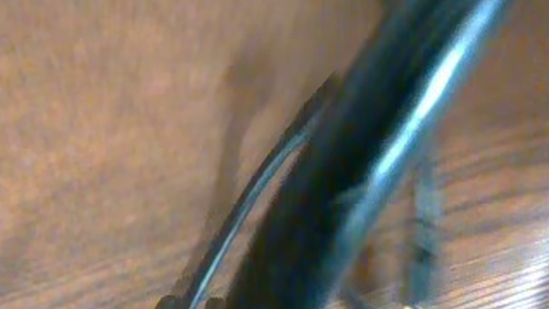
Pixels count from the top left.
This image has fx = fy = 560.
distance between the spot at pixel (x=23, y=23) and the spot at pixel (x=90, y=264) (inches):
4
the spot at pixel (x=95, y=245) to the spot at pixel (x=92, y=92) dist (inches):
2
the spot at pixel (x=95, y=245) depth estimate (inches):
8
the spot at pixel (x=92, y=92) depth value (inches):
8
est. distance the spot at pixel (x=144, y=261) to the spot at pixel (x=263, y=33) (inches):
4
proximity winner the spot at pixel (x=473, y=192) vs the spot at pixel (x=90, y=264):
spot at pixel (x=90, y=264)
